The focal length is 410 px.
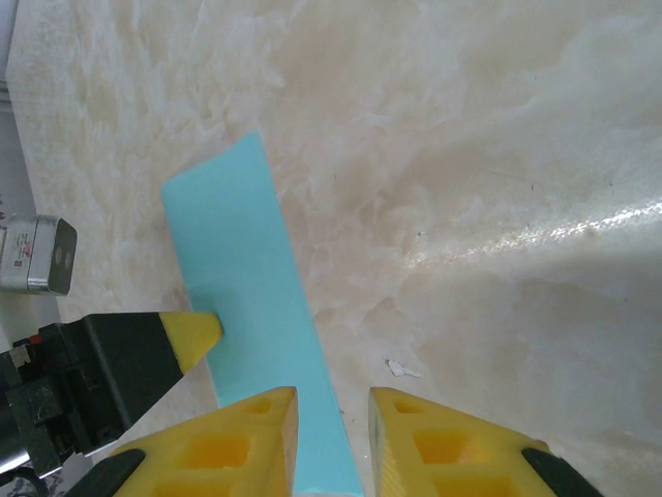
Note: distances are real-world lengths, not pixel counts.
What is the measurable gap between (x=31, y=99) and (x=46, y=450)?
1.859 ft

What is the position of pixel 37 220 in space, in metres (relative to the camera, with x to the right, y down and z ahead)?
(-0.162, -0.018, 0.222)

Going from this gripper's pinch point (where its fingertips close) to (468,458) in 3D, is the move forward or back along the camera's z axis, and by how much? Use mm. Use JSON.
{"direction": "back", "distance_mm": 22}

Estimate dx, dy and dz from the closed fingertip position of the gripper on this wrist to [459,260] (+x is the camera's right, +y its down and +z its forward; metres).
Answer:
(0.045, -0.033, 0.053)

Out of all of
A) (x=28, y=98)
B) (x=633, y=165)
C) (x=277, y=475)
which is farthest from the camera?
(x=28, y=98)

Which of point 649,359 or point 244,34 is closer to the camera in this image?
point 649,359

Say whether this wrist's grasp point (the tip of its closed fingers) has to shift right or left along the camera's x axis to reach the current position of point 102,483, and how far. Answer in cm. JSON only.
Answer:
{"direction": "left", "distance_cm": 3.3}

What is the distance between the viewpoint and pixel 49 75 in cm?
48.2

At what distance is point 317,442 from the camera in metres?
0.221

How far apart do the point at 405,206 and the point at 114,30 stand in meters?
0.312

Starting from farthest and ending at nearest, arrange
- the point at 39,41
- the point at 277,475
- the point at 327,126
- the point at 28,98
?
the point at 28,98
the point at 39,41
the point at 327,126
the point at 277,475

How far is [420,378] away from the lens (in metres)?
0.166

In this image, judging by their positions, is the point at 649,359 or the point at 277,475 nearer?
the point at 277,475

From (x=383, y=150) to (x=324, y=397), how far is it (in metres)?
0.127

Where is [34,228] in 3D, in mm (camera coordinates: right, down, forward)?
(-162, -13, 220)

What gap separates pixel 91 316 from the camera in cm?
20.1

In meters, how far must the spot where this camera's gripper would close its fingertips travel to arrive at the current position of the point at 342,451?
0.132

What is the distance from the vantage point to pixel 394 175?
160mm

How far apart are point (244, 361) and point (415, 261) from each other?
15.1 centimetres

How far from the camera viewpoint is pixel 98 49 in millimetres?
358

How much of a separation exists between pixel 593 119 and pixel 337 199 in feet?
0.331

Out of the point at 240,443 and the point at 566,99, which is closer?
the point at 240,443

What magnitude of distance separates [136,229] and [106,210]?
0.076m

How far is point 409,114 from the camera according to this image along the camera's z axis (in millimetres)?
151

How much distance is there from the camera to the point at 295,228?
20.6cm

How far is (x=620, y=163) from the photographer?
108mm

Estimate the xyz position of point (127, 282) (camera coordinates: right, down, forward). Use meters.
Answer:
(-0.200, 0.029, 0.397)
